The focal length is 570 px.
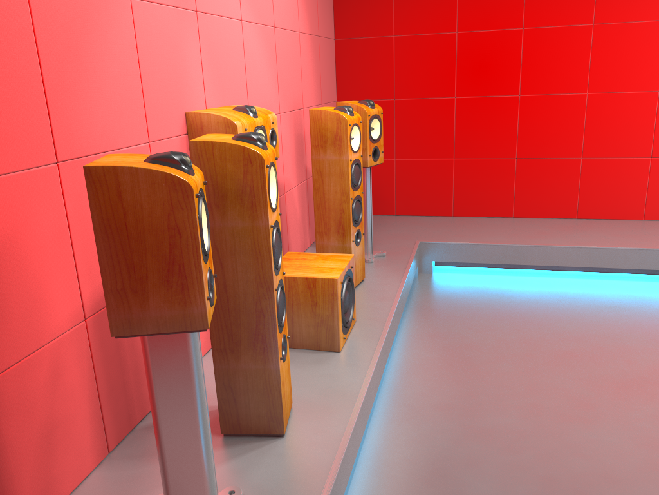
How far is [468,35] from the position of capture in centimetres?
451

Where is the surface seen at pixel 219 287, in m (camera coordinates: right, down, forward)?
(-0.36, 0.13, 1.86)

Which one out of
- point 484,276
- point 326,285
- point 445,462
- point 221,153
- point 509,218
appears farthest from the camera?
point 509,218

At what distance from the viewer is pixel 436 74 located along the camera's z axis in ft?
15.2

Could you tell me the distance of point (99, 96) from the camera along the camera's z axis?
1847mm

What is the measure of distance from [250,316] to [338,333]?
30.7 inches

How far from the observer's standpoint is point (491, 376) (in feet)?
9.31

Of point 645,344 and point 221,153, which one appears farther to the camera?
point 645,344

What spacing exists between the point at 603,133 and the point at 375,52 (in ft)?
6.32

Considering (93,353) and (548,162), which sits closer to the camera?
(93,353)

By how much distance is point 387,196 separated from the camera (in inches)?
199

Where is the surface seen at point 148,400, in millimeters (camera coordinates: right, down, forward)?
(-694, 586, 2188)

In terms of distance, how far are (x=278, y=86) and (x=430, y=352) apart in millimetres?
1818

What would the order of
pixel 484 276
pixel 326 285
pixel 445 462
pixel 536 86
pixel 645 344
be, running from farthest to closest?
1. pixel 536 86
2. pixel 484 276
3. pixel 645 344
4. pixel 326 285
5. pixel 445 462

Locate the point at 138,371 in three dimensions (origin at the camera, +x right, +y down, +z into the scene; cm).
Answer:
(-71, 46, 211)

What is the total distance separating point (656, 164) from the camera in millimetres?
4443

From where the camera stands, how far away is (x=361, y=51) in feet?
15.6

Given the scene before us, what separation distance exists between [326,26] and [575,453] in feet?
11.7

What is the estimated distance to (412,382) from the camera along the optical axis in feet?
9.24

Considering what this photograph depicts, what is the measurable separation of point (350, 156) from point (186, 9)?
115 centimetres

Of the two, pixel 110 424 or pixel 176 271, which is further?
pixel 110 424

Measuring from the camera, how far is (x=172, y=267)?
131 centimetres

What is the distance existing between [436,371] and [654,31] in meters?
3.16
